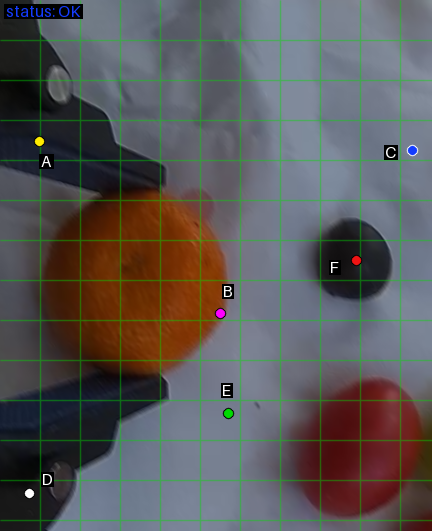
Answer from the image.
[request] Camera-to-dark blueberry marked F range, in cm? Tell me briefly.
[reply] About 13.7cm from the camera.
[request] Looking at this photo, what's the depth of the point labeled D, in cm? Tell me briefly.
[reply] The camera is 7.0cm from the point labeled D.
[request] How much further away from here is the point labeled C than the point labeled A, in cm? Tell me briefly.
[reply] The point labeled C is farther by 7.4cm.
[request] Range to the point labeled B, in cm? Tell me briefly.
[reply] Looks like 11.8cm.
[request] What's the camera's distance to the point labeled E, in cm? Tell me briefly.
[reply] 12.8cm.
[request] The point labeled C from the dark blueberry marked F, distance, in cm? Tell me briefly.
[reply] ~4.8cm
